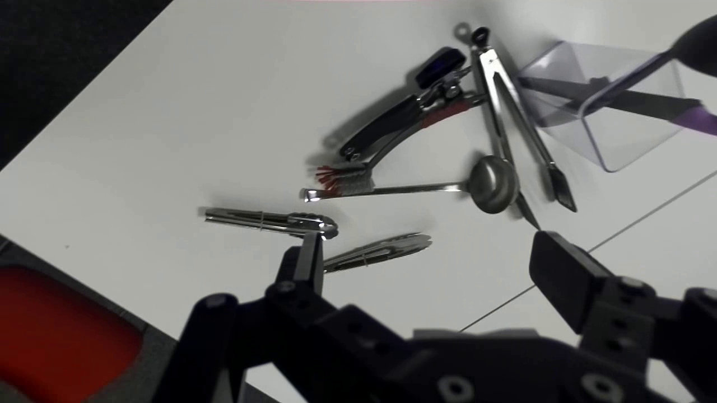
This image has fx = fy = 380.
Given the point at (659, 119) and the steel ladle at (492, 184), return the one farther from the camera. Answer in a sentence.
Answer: That's the steel ladle at (492, 184).
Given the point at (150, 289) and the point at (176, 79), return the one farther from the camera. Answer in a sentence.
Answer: That's the point at (150, 289).
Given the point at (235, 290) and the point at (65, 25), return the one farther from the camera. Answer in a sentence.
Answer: That's the point at (65, 25).
